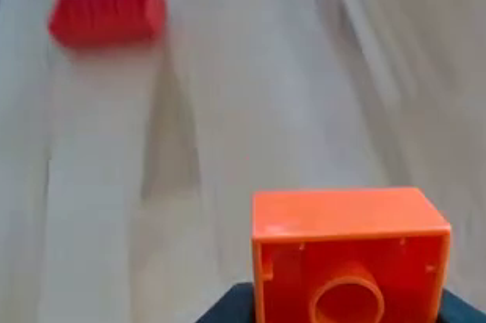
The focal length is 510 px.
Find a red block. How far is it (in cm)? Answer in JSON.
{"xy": [108, 13], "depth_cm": 28.8}
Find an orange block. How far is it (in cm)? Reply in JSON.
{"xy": [348, 245], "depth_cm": 8.3}
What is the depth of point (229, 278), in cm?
21.1
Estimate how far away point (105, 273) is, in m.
0.23
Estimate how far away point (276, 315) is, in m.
0.09
